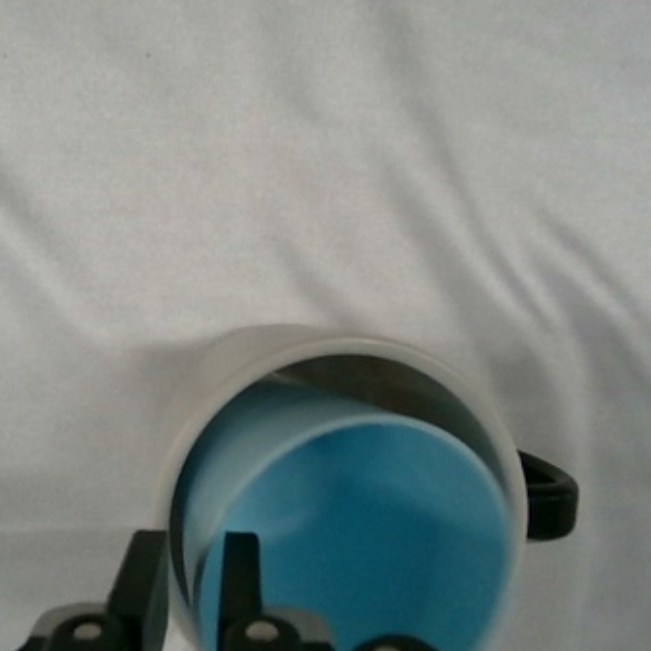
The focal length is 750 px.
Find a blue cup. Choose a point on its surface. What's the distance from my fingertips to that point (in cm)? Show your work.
Where the fingertips would meet: at (194, 596), depth ≈ 16.4 cm
Blue cup: at (383, 522), depth ≈ 22.1 cm
Forward = object depth - fingertip depth = 22.1 - 16.4 = 5.7 cm
Right of the fingertips ≈ 5.2 cm
Down from the fingertips ≈ -0.1 cm
Straight-line distance = sqrt(forward^2 + right^2 + down^2) = sqrt(5.7^2 + 5.2^2 + (-0.1)^2) = 7.7 cm
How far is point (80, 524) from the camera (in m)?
0.262
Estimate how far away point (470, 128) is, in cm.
26.9
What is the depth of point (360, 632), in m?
0.198
